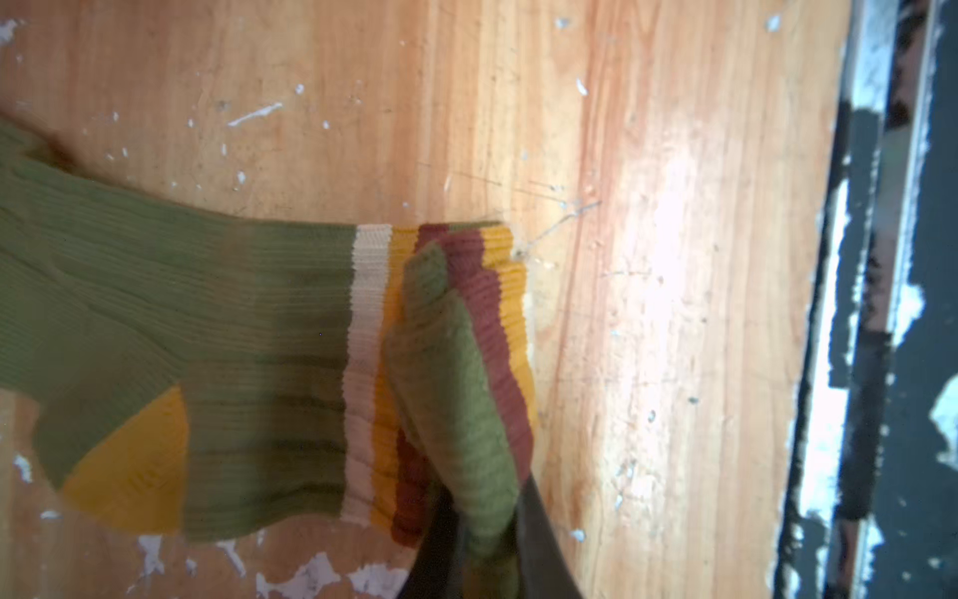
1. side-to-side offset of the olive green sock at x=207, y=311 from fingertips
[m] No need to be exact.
0.09 m left
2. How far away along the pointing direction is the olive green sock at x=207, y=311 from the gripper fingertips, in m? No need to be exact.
0.04 m
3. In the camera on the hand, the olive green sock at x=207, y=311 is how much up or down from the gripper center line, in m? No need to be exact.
0.03 m up
